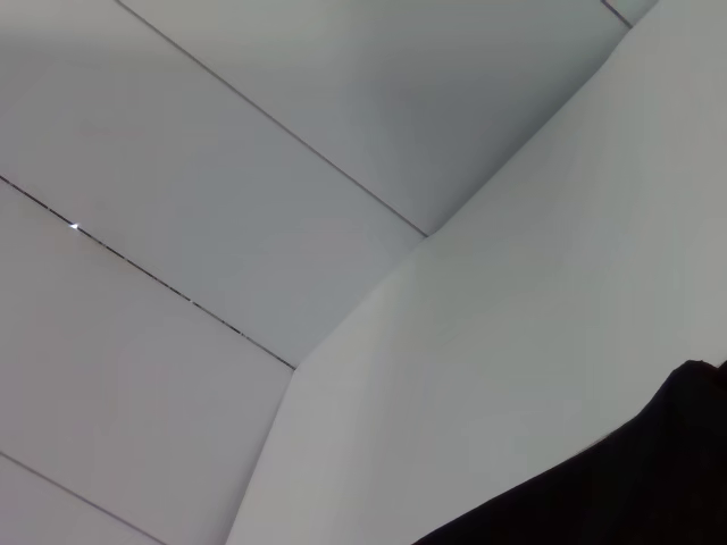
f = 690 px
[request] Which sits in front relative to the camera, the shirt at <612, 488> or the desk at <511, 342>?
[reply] The shirt
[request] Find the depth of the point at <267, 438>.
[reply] Approx. 114.1cm
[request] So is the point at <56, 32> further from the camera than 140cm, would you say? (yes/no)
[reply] No
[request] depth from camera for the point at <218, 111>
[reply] Approx. 97.6cm
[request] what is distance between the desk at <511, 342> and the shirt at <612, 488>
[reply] Approx. 24.1cm
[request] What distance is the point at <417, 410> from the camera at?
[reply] Approx. 70.3cm
